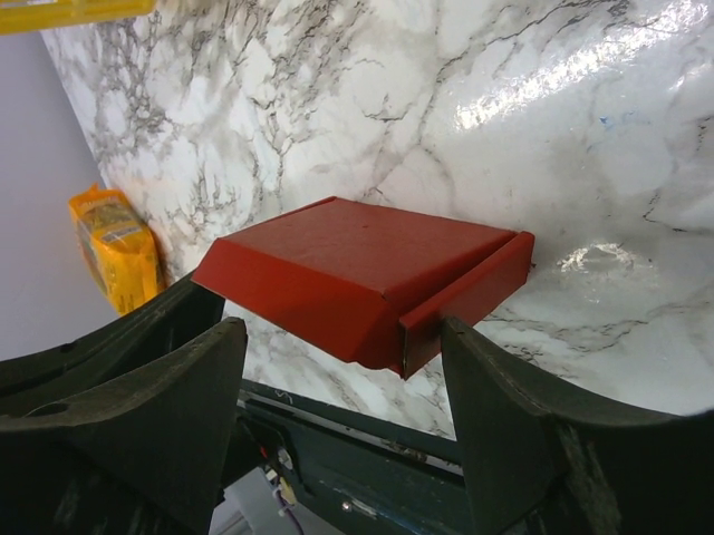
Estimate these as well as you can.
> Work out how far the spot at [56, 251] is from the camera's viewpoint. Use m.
Depth: 0.674 m.
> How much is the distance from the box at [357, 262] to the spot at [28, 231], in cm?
Roughly 70.6 cm.
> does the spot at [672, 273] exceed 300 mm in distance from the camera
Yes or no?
no
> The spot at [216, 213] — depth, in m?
Around 0.410 m.
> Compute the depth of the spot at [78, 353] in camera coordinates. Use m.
Approximately 0.205 m.
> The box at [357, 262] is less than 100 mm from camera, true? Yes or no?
no
